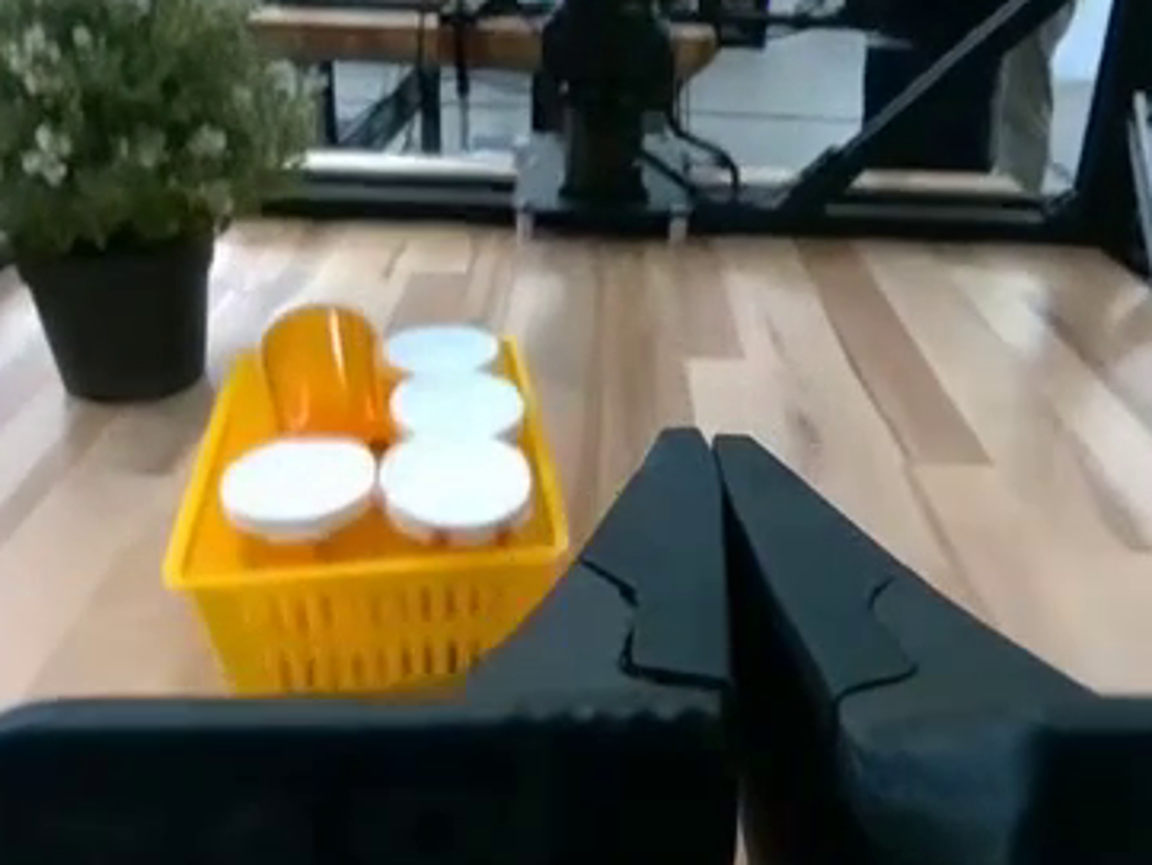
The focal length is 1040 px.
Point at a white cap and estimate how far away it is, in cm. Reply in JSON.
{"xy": [304, 480], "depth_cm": 30.6}
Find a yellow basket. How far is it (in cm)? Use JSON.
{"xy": [359, 611], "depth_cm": 29.6}
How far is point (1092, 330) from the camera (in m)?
0.609
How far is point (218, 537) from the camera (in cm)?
30.6
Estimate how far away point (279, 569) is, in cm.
29.9
